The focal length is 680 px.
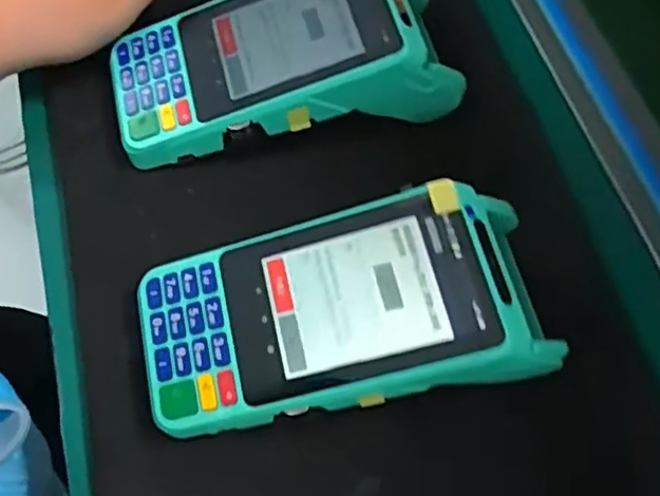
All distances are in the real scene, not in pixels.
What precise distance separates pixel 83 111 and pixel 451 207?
0.645 feet

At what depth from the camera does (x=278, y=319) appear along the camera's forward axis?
272 mm

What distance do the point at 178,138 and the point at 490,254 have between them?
151 mm

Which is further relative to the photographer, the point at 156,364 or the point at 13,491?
the point at 13,491

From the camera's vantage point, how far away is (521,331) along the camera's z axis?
0.260 meters

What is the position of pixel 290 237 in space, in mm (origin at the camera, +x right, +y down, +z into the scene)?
(-17, -4, 282)

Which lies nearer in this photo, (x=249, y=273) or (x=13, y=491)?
(x=249, y=273)

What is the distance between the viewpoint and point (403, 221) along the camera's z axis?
27.7cm

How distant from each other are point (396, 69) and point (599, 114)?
0.478 ft

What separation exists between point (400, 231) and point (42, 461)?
9.09 inches

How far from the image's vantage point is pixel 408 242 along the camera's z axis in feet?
0.903

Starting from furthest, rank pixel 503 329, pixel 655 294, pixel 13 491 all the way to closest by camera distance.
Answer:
1. pixel 655 294
2. pixel 13 491
3. pixel 503 329

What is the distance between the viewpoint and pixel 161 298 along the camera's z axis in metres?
0.283

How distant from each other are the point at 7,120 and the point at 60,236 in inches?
35.01

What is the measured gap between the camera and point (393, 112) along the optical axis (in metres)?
0.343

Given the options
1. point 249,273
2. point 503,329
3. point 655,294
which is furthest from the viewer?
point 655,294

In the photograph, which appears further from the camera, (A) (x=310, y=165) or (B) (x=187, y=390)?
(A) (x=310, y=165)

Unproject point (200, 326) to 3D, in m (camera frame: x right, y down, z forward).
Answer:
(-0.054, 0.033, 0.277)

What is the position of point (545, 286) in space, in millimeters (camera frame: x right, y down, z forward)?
(123, 22, 413)

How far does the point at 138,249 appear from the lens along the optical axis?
1.052 ft

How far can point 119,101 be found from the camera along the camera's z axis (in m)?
0.328

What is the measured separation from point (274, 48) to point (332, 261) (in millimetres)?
118

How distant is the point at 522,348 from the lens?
260 millimetres
